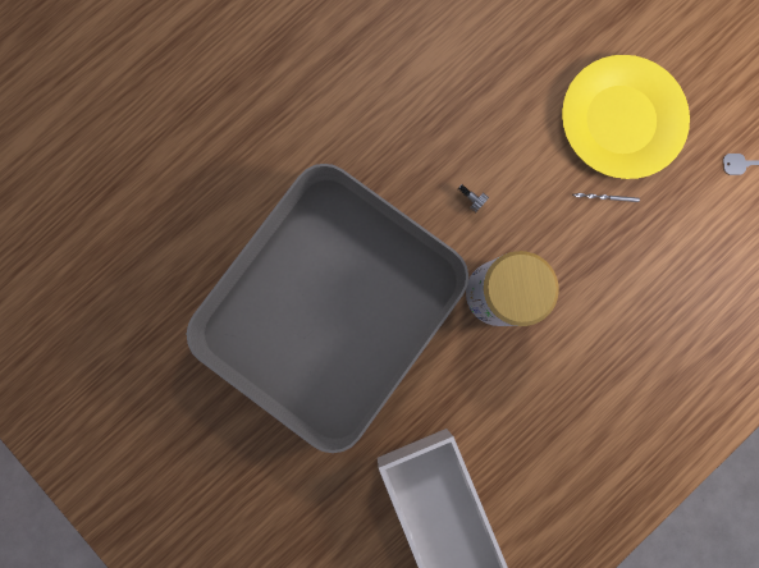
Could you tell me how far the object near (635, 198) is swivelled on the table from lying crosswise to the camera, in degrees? 5°
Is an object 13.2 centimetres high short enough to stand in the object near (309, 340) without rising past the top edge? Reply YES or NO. NO
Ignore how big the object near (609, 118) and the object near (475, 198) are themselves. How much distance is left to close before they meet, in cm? 11.3 centimetres
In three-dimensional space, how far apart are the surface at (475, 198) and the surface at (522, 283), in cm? 14.1 centimetres
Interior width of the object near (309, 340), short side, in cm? 20.8 centimetres
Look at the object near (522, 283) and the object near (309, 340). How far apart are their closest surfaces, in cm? 0.9 centimetres
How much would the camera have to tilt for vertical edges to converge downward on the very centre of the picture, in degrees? 4°
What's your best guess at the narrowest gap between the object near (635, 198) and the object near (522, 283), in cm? 10.8 centimetres
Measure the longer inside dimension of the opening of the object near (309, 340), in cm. 24.3 centimetres
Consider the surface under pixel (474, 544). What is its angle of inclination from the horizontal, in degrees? 0°
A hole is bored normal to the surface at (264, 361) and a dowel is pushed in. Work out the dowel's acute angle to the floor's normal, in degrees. 0°
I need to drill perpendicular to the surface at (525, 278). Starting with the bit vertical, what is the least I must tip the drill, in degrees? 0°
